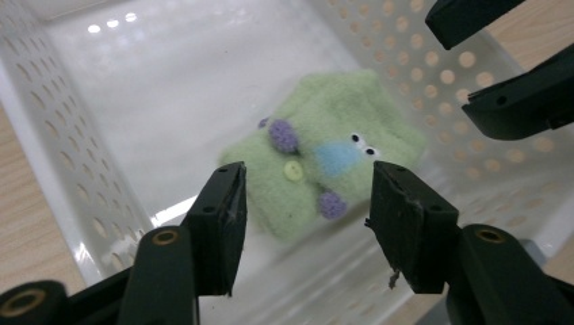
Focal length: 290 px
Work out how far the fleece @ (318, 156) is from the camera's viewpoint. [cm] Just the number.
15.9
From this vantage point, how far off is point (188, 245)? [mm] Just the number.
64
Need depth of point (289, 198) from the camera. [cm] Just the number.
15.8
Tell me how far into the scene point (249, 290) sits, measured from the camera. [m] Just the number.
0.173
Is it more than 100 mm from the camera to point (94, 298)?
Nope.
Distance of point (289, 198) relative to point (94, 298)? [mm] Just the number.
106
